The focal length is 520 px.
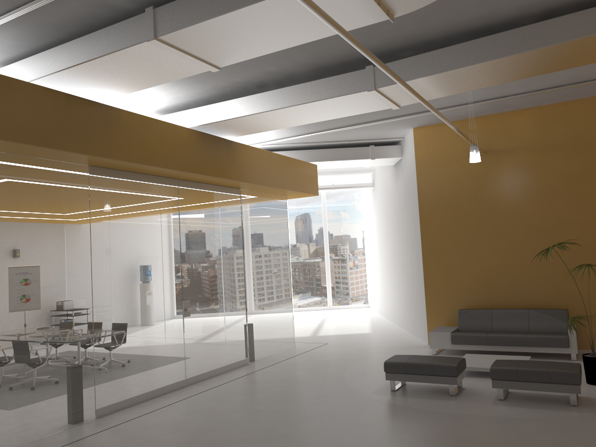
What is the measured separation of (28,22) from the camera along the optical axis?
537 centimetres

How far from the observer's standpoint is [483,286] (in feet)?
33.0

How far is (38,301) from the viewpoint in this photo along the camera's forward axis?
6.05 m

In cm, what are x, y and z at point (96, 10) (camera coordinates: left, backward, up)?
(203, -519, 214)

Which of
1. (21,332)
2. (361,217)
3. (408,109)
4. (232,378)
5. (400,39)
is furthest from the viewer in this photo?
(361,217)

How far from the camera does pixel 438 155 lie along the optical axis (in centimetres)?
1057

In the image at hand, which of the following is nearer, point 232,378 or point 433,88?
point 433,88

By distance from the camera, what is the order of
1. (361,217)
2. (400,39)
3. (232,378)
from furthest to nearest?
1. (361,217)
2. (232,378)
3. (400,39)

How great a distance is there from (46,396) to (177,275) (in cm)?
263

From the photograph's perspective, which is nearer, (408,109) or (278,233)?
(408,109)

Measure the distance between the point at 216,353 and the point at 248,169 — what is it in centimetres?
325

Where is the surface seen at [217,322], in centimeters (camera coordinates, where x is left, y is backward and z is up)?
(138, -892, -171)

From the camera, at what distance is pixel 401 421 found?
5.85 meters

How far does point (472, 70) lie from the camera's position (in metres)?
6.20

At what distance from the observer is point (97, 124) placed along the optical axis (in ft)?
21.0

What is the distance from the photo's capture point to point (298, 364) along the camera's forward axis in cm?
934

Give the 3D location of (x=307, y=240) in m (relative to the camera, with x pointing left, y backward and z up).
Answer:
(-0.33, -18.74, -0.60)

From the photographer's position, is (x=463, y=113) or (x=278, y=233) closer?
(x=463, y=113)

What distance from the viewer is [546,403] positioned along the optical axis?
244 inches

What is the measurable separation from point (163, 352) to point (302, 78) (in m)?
4.55

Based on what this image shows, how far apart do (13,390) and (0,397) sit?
0.15m

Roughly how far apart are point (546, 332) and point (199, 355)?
598 centimetres

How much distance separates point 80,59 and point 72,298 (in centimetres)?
290
